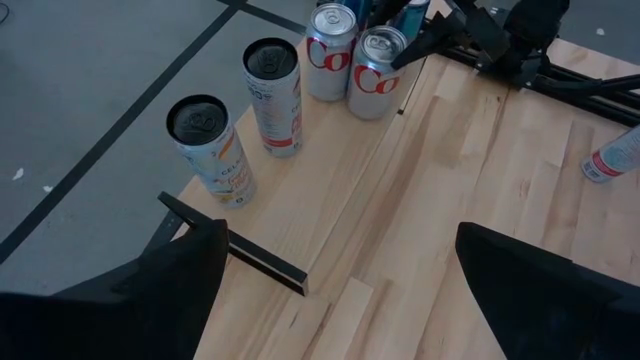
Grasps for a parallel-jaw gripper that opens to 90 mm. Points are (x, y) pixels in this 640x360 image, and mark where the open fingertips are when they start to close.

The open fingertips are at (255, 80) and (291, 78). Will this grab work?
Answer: No

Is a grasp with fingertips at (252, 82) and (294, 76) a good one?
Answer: No

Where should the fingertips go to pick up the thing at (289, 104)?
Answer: [[237, 83], [309, 74]]

